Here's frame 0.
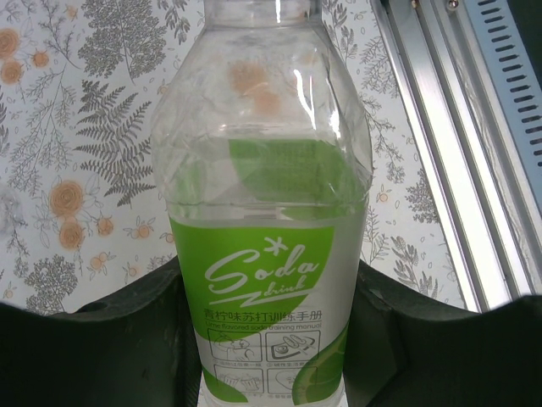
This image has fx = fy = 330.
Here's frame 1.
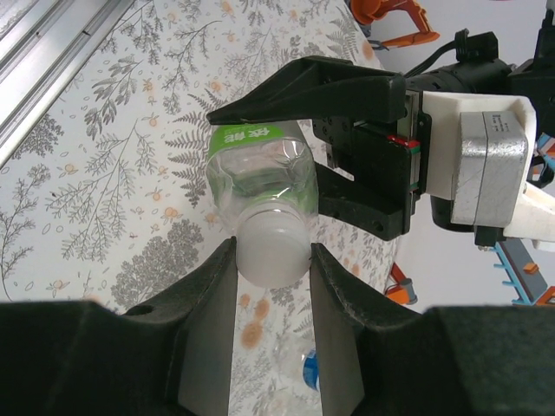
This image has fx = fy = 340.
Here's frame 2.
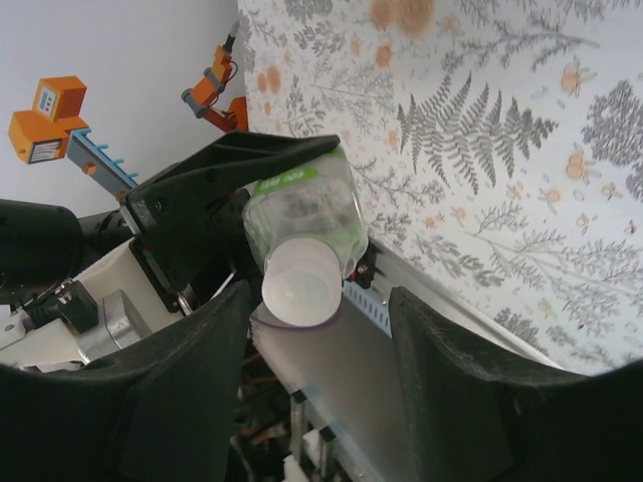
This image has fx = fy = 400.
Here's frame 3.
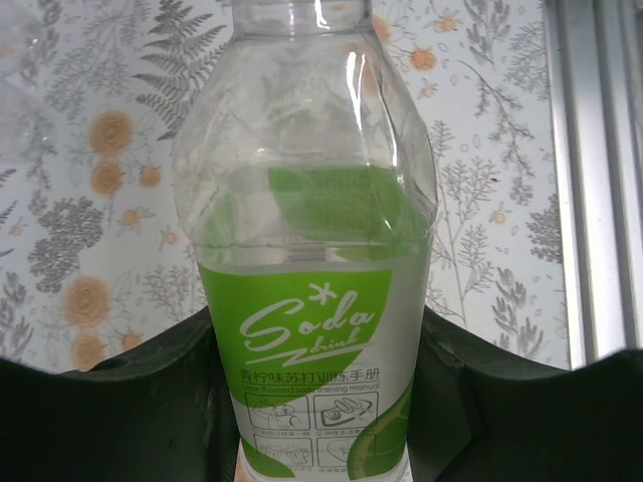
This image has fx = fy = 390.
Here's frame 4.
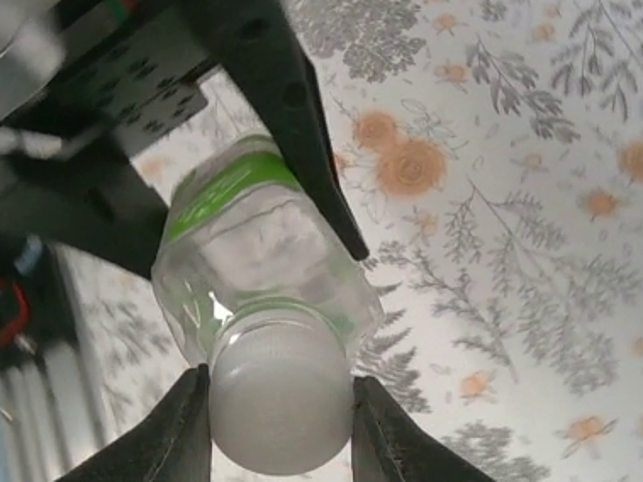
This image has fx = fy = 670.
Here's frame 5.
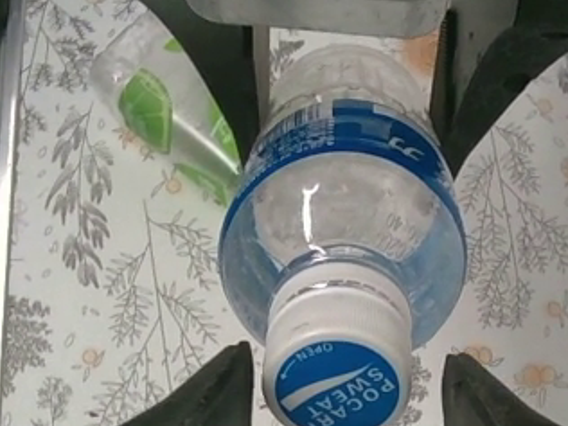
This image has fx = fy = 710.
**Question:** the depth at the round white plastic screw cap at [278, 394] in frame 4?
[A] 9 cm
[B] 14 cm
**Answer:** [B] 14 cm

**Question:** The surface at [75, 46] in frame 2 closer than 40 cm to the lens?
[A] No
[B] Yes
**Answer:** [A] No

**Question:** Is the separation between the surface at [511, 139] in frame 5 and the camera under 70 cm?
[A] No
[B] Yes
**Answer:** [B] Yes

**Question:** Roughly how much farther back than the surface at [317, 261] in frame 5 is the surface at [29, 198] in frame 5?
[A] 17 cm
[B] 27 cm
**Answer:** [B] 27 cm

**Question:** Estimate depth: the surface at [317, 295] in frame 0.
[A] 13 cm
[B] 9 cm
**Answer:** [B] 9 cm

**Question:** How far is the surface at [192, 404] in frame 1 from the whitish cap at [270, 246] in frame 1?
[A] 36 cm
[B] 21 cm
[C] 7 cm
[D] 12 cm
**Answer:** [C] 7 cm

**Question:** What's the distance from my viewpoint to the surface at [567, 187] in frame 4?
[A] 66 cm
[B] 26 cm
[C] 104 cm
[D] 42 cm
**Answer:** [D] 42 cm

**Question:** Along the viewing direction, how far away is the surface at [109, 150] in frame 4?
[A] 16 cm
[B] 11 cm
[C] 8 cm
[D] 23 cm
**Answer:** [D] 23 cm

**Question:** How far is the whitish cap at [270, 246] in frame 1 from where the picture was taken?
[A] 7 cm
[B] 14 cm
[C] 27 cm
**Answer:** [B] 14 cm

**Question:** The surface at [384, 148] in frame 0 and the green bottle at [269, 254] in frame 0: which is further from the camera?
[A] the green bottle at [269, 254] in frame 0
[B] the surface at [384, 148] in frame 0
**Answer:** [B] the surface at [384, 148] in frame 0

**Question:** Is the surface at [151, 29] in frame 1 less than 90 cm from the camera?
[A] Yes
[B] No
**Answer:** [A] Yes

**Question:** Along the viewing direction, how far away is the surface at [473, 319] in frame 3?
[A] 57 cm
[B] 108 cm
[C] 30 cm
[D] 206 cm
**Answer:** [C] 30 cm

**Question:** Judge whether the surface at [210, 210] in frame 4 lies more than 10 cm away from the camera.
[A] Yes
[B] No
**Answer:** [A] Yes

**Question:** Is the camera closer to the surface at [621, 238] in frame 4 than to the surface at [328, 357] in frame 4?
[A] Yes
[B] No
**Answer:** [B] No

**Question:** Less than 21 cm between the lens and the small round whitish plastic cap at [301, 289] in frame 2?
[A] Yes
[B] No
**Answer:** [A] Yes

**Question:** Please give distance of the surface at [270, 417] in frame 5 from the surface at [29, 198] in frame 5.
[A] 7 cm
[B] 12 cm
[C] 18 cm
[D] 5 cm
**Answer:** [C] 18 cm

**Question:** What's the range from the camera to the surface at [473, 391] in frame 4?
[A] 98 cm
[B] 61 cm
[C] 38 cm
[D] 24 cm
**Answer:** [C] 38 cm

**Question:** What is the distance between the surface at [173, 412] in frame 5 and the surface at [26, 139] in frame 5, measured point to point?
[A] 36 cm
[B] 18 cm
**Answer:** [A] 36 cm

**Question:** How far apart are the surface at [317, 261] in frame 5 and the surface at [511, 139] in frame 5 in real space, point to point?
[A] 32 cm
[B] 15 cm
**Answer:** [A] 32 cm

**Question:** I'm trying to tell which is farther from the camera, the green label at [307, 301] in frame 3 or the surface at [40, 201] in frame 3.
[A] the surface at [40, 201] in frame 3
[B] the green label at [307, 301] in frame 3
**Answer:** [A] the surface at [40, 201] in frame 3

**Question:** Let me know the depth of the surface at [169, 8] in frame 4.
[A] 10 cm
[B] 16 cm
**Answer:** [B] 16 cm

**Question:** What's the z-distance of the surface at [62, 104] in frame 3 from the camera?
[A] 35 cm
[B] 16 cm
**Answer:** [A] 35 cm

